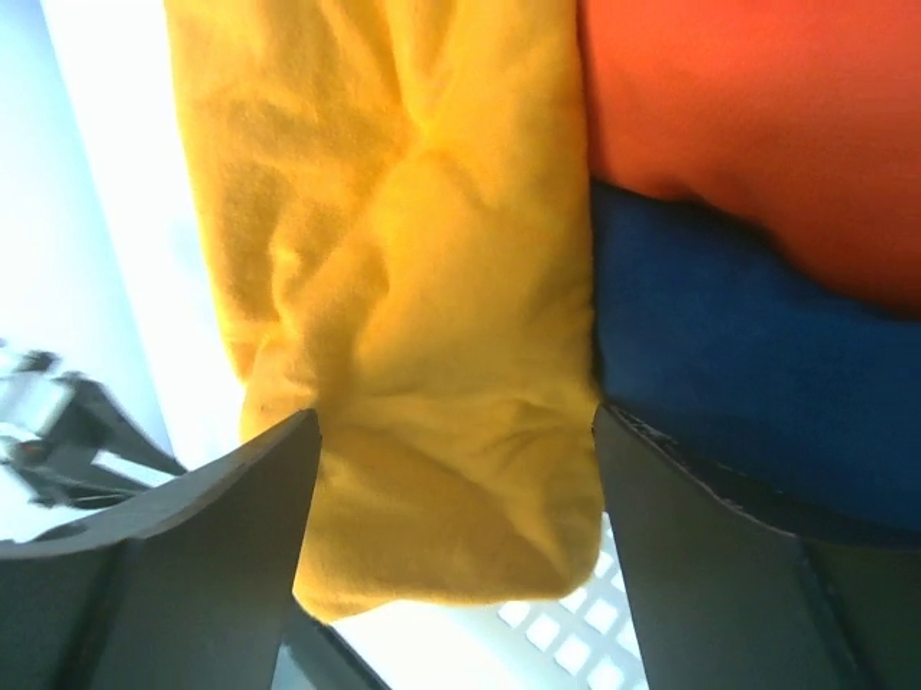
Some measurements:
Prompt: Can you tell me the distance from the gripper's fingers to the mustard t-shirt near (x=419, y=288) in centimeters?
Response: 4 centimetres

